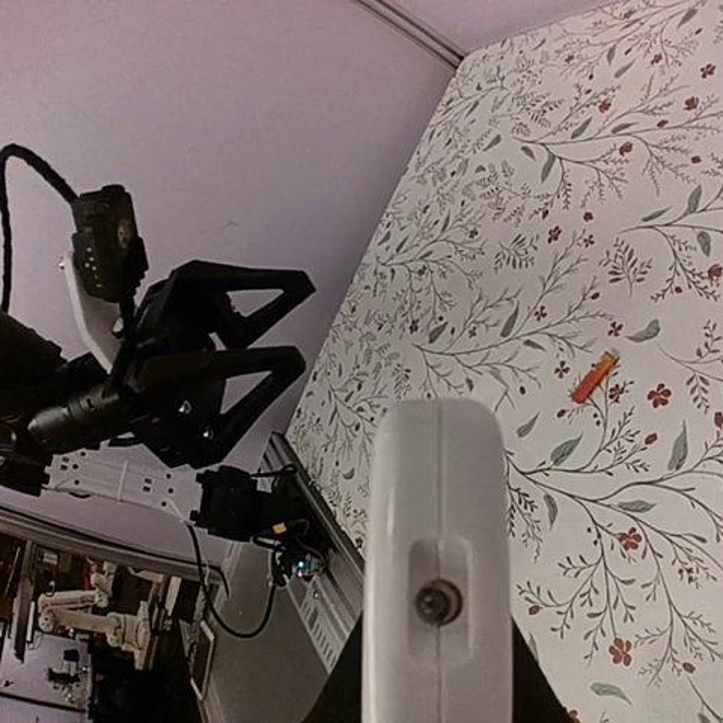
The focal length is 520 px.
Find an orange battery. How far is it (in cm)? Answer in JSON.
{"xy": [609, 360], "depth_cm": 35.4}
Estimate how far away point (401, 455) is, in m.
0.063
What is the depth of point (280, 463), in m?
0.779
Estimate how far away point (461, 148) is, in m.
0.651
